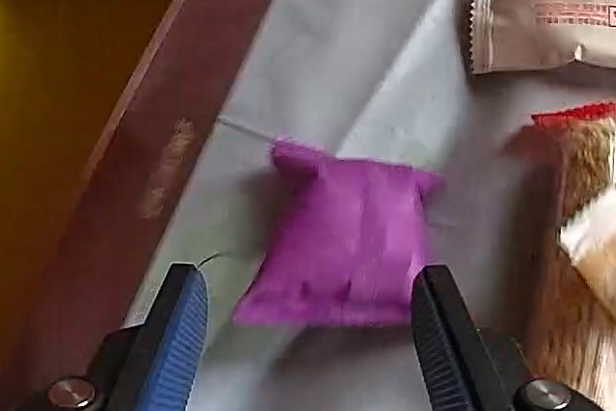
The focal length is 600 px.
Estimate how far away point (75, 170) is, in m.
0.226
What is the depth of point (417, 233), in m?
0.159
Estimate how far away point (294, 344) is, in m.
0.169
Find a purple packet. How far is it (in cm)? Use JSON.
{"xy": [345, 259], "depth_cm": 15.4}
